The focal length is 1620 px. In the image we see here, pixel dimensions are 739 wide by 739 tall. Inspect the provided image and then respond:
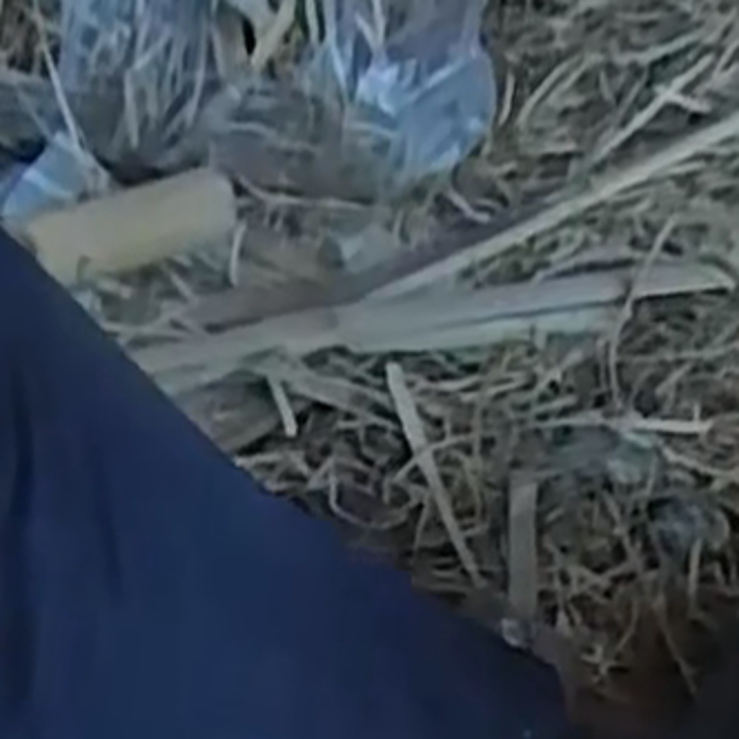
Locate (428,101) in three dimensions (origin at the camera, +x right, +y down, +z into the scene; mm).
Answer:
(31, -149, 943)

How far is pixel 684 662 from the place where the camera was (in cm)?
77.4

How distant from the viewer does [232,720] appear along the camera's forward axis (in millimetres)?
425

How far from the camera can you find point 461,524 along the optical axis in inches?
32.58

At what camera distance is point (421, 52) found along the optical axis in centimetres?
94.1

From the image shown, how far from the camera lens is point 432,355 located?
34.69 inches

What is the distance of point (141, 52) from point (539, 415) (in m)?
0.290

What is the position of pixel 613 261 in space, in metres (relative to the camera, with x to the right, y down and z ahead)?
(0.132, -0.058, 0.927)

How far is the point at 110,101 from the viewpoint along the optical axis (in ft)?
3.004

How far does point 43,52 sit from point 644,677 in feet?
1.489

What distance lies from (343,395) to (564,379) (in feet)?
0.394

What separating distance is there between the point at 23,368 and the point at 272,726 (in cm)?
11.8

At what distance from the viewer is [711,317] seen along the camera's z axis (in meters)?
0.903

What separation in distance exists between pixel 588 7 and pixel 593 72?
0.350 feet

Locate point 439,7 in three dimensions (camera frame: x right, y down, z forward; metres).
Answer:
(0.039, -0.210, 0.988)

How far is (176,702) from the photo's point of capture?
41.9 centimetres

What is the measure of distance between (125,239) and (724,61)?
1.257 feet

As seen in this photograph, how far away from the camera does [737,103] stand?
100.7 centimetres
